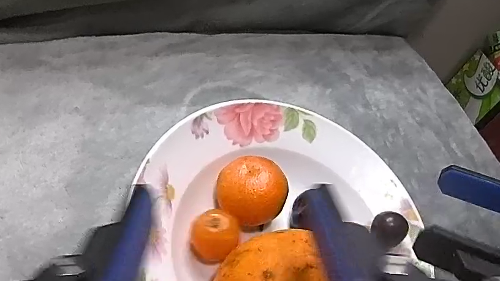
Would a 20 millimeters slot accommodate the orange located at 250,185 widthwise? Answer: No
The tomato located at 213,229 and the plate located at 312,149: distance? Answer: ~95 millimeters
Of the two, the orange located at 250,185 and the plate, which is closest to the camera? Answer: The orange
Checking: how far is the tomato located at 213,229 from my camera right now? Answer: ~167 millimeters
